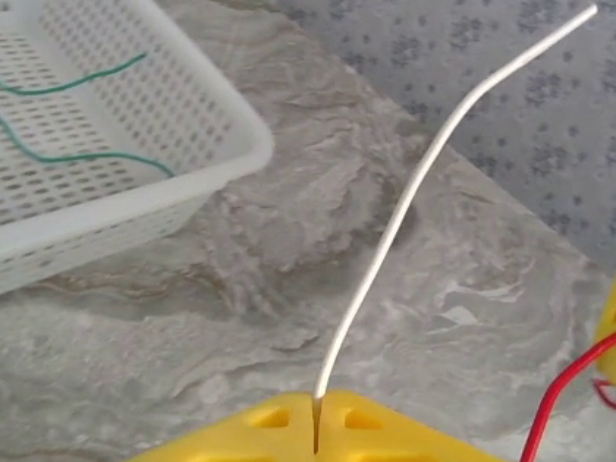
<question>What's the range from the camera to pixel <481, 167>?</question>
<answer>Depth: 75.5 centimeters.</answer>
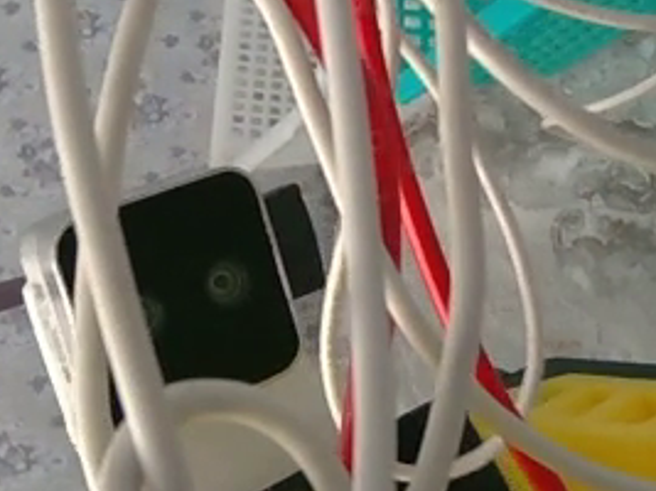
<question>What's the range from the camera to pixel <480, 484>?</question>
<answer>Depth: 17.4 centimeters.</answer>
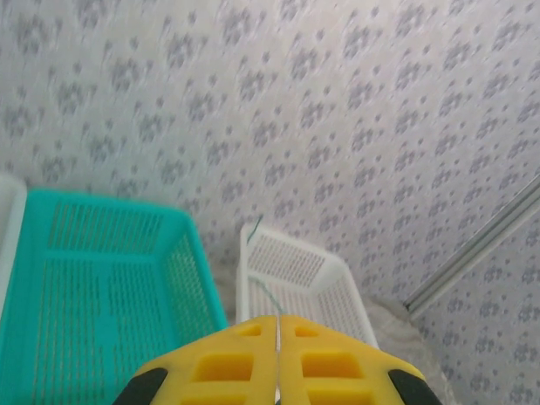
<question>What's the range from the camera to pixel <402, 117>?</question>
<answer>Depth: 62.2 centimeters.</answer>
